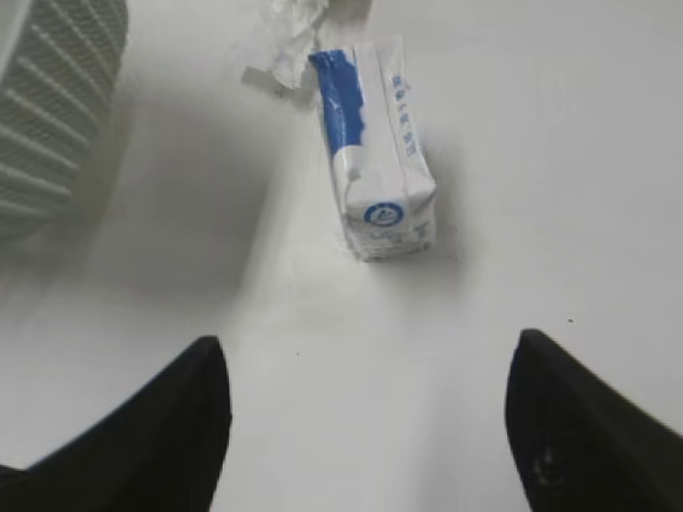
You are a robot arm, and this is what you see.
fingertip-to-milk at pixel (376, 149) lateral offset: 4 mm right
end effector to the milk at pixel (376, 149) axial: 105 mm
